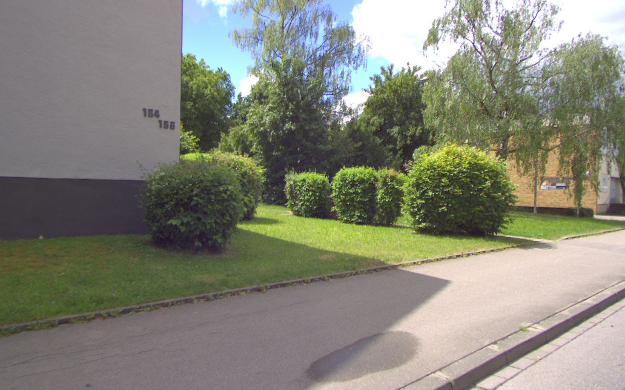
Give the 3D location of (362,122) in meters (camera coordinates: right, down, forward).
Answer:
(4.05, -5.72, 35.19)

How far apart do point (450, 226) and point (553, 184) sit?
30.8 metres

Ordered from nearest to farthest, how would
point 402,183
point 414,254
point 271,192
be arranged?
point 414,254
point 402,183
point 271,192

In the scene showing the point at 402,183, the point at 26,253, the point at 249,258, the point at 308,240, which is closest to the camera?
the point at 26,253

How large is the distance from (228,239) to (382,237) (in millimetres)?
4490

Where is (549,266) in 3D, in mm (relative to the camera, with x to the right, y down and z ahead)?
(4581, 1347, 8612)

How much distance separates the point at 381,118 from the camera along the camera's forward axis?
111 ft

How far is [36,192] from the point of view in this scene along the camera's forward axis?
290 inches

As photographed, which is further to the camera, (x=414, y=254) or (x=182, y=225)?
(x=414, y=254)

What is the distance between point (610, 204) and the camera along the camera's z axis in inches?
1497

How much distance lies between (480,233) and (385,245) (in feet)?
13.3

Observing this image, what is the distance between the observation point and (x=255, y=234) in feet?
33.2

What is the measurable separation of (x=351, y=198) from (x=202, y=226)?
9.67 metres

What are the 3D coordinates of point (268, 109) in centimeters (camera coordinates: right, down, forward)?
(-278, -512, 2625)

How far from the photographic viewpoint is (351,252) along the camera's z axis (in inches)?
329

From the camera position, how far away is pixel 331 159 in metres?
26.9

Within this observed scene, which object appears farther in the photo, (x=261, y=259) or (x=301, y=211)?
(x=301, y=211)

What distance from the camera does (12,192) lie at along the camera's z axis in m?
7.11

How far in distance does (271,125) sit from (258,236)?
16.3 metres

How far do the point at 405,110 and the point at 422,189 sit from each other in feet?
76.6

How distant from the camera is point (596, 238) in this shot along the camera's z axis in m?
14.2

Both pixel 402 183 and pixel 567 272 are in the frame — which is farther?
pixel 402 183

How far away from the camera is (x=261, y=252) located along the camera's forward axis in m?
7.92
